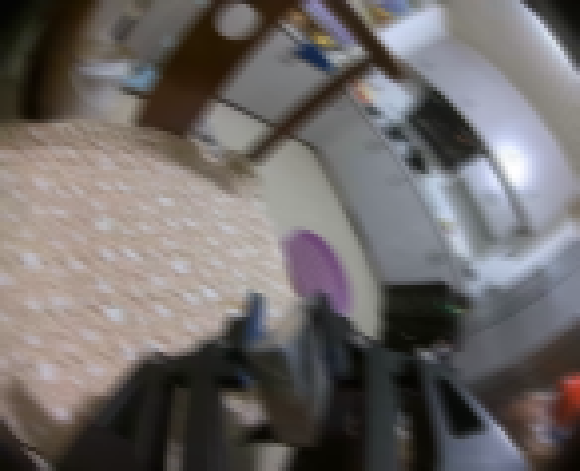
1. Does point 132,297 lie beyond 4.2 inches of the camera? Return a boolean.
True
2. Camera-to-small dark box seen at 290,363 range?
Depth: 2.7 inches.
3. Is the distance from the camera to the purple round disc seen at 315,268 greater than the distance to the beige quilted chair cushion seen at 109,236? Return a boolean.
True
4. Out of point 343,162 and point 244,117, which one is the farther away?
I'd go with point 343,162.
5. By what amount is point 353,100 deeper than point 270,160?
9.8 inches farther.
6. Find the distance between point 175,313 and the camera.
It's roughly 7.7 inches from the lens.
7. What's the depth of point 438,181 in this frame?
Around 73.3 inches.
